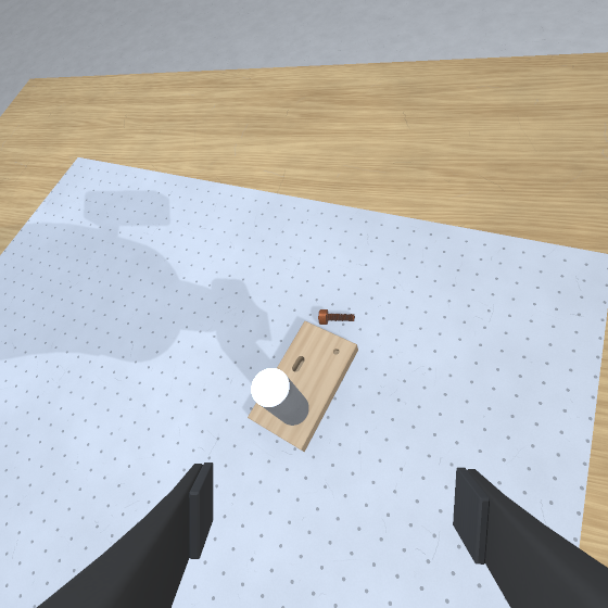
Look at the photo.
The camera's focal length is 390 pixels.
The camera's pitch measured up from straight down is 29°.
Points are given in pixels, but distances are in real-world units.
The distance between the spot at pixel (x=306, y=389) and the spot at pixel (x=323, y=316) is 54 mm.
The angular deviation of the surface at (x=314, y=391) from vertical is 90°.
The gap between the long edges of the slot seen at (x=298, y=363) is 6 mm.
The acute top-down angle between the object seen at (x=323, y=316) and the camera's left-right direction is 7°.
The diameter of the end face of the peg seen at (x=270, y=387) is 21 mm.
